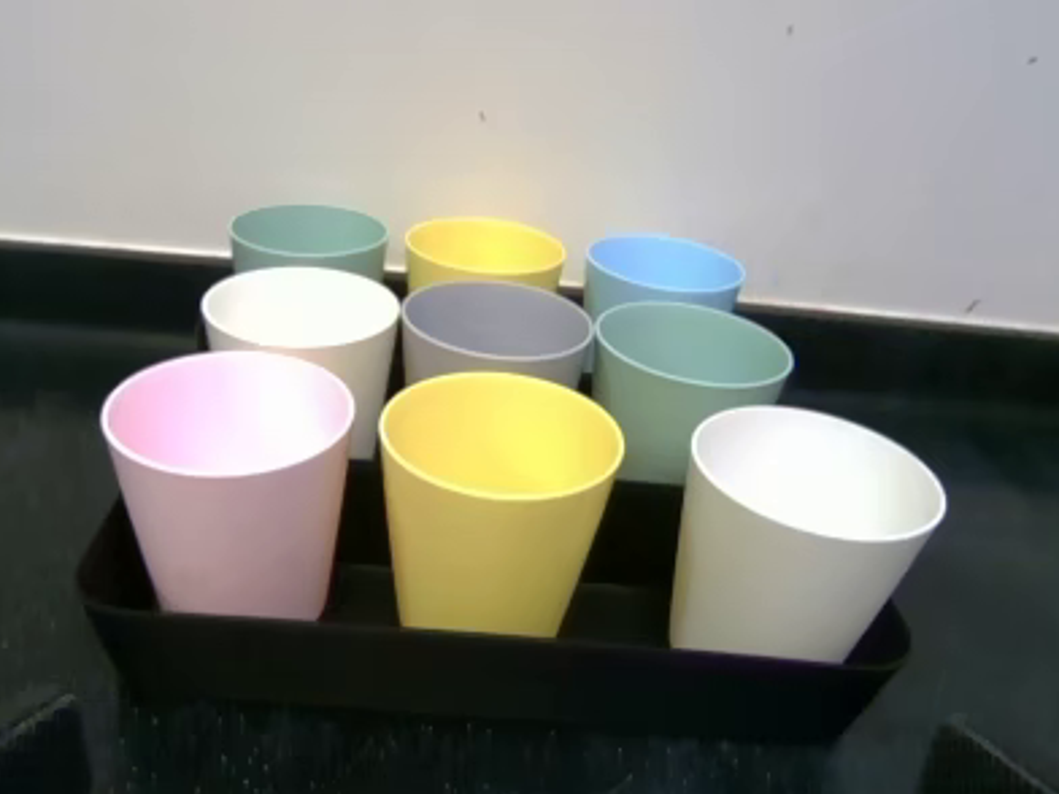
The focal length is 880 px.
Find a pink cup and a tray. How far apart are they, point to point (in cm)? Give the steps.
Pink cup: pixel (225, 419), depth ≈ 29.6 cm
Tray: pixel (598, 676), depth ≈ 26.4 cm
Difference across the image ≈ 14.5 cm
Depth difference = 29.6 - 26.4 = 3.2 cm
Total distance = √(difference across the image² + depth difference²) = √(14.5² + 3.2²) = 14.8 cm
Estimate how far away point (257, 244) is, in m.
0.418
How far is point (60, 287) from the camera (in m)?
0.474
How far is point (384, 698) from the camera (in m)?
0.277
